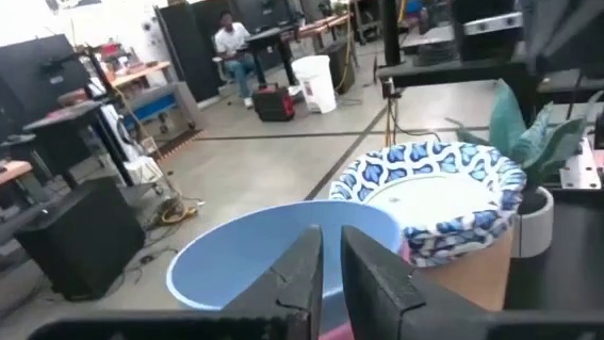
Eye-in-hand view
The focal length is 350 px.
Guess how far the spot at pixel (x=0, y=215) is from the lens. 2.43 meters
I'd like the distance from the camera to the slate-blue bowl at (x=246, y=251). 0.28 meters
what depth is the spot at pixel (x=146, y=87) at 4.70 meters
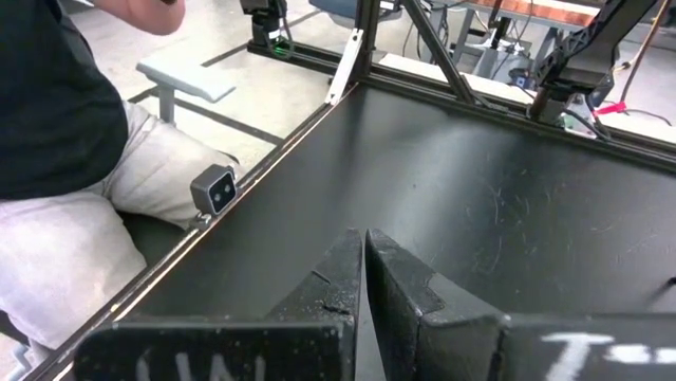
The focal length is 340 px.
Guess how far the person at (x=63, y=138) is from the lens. 0.46 meters
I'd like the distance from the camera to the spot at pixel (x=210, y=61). 2.74 meters
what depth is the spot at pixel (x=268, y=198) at 0.45 meters
